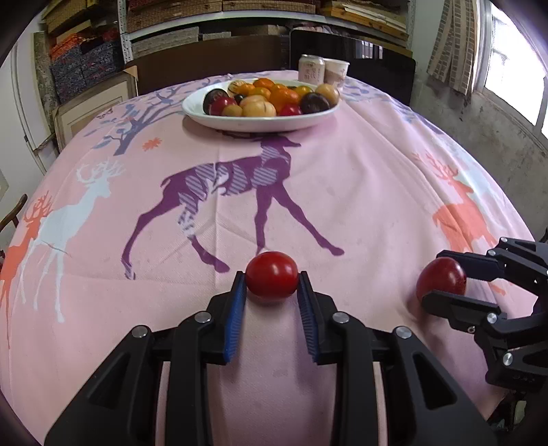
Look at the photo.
Does the plum @ (439, 280) or the paper cup @ (336, 70) sit farther from the camera?
The paper cup.
I'd like to know the width of the small red tomato @ (272, 274).
2.9 cm.
Say the depth of the small red tomato @ (272, 274).
10.7 cm.
Work out how far the drink can @ (311, 69) is from the pink deer-print cloth @ (342, 191).
39.2 cm.
I want to know how far the pink deer-print cloth @ (342, 191) is from the camera.
19.4 cm.
